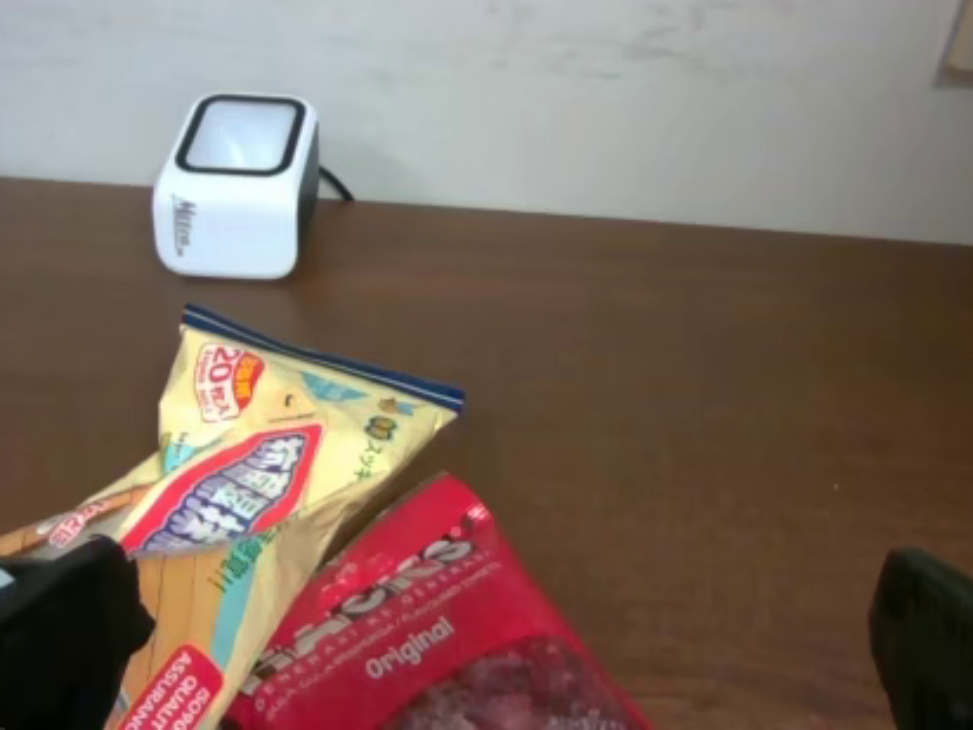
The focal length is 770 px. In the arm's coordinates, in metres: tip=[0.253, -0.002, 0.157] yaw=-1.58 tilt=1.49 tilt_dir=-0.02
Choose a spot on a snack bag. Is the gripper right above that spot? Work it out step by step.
Snack bag: at (296, 424)
Going straight down, the gripper lands: below the picture
Error right in the picture ≈ -0.077 m
Error up in the picture ≈ 0.181 m
Picture right, in the arm's axes = (cos(yaw), sin(yaw)) = (cos(-1.58), sin(-1.58)) = (-0.009, -1.000)
Picture up, in the arm's axes = (-sin(yaw), cos(yaw)) = (1.000, -0.009)
Move = error right × picture right + error up × picture up = -0.077 × (-0.009, -1.000) + 0.181 × (1.000, -0.009) = (0.182, 0.075) m
New position = tip + move = (0.253, -0.002) + (0.182, 0.075) = (0.435, 0.073) m
Length of the move = √(0.182² + 0.075²) = 0.197 m
Lined up (within 0.02 m)? 0.197 ≥ 0.02, so no
